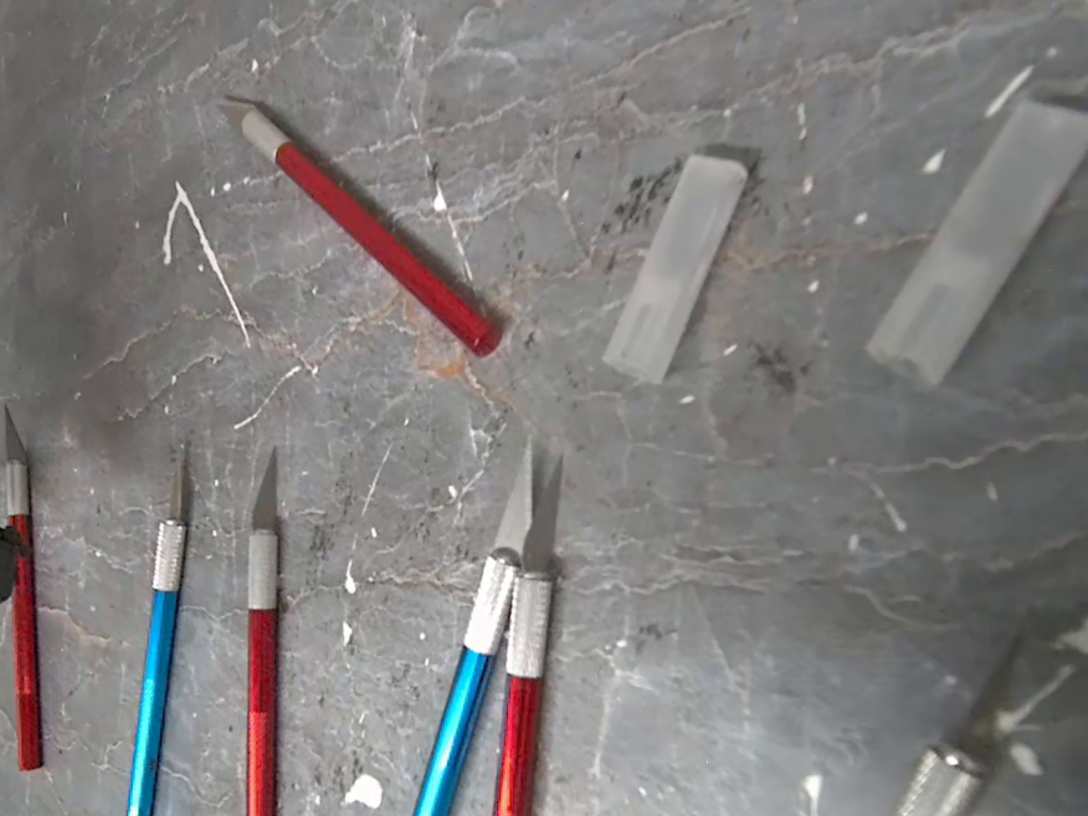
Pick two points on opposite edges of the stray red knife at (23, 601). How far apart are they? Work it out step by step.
True size: about 12.8 cm
Edge pixels: (15, 428), (31, 769)
Size in the image = sqrt((31 - 15)^2 + (769 - 428)^2) = 341 px
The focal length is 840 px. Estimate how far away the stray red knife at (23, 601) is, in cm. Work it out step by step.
Depth = focal length * true size / size in the image = 840 * 12.8 / 341 = 31.5 cm
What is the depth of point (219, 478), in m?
0.259
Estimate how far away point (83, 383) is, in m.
0.312
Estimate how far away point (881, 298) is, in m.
0.145
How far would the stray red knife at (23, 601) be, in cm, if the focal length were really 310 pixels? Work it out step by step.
Depth = focal length * true size / size in the image = 310 * 12.8 / 341 = 11.6 cm
